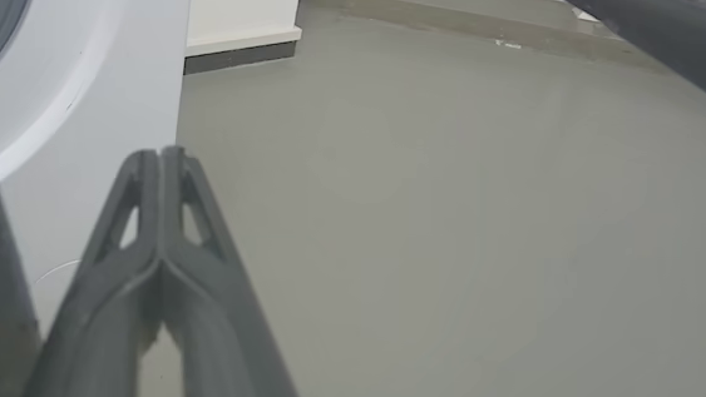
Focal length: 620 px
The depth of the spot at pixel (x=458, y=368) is eight hundred thirty-one millimetres.
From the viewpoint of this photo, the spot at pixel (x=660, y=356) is nine hundred forty-three millimetres away.
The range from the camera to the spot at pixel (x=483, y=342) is eight hundred eighty millimetres.
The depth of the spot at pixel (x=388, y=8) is one thousand eight hundred twenty-four millimetres.
